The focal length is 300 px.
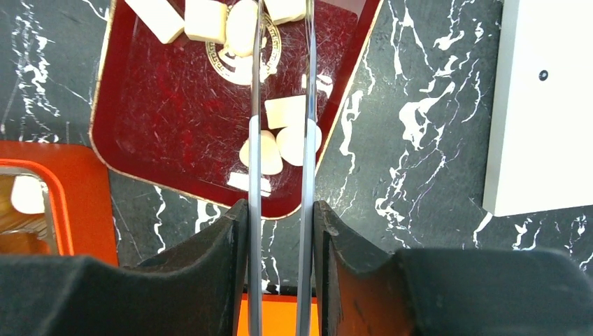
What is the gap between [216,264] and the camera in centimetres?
8.3

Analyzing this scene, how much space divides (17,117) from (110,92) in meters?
0.08

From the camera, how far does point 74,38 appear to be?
0.22 metres

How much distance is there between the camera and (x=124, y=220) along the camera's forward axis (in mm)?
260

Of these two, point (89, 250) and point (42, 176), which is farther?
point (89, 250)

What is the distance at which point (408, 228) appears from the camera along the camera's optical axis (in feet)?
0.89

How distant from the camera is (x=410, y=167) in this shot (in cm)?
25.6

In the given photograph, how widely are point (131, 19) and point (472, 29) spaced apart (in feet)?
0.82

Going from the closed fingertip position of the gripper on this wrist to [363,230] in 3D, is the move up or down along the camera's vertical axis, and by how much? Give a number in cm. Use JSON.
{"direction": "down", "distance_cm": 3.6}

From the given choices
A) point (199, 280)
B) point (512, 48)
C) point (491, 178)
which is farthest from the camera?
point (491, 178)

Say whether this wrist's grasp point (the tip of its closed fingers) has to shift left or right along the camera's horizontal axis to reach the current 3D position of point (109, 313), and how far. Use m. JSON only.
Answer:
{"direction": "left", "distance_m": 0.018}

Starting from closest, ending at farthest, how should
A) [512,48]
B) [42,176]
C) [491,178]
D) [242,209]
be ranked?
1. [242,209]
2. [42,176]
3. [512,48]
4. [491,178]

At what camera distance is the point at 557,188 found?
0.25 m

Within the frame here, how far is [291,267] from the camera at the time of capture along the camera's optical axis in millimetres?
279

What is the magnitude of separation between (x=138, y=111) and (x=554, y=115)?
1.050 feet

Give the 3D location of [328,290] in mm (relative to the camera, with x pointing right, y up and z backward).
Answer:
(9, -34, -87)

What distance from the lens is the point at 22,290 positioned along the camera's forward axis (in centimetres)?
3.1

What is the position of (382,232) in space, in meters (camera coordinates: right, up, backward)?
(0.076, -0.055, -0.272)

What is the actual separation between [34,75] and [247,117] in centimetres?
16.1

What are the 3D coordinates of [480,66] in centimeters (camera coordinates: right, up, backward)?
(14.3, 8.2, -23.5)

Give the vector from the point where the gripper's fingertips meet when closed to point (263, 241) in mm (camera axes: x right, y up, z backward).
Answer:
(-22, -45, -121)

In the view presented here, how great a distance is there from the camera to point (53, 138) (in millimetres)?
239

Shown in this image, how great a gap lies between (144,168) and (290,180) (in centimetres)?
11.6

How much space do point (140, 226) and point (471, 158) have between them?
29.0 centimetres

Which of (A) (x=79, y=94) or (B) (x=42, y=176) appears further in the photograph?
(A) (x=79, y=94)

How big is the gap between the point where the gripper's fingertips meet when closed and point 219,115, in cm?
11.9

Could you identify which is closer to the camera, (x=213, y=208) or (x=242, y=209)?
(x=242, y=209)
